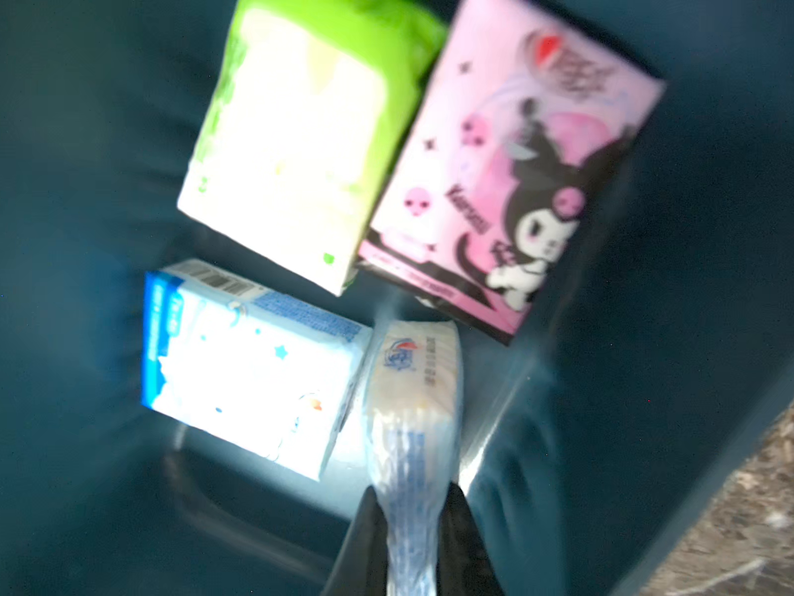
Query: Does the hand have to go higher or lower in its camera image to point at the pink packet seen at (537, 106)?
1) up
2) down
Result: 1) up
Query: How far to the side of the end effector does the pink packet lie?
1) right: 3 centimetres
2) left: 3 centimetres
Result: 1) right: 3 centimetres
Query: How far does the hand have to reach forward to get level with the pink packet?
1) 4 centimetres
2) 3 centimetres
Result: 2) 3 centimetres
